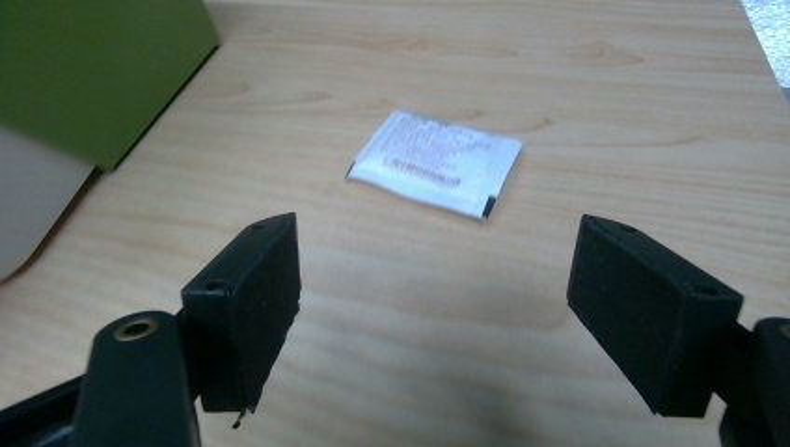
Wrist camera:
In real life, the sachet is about 64 millimetres long.
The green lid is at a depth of 178 millimetres.
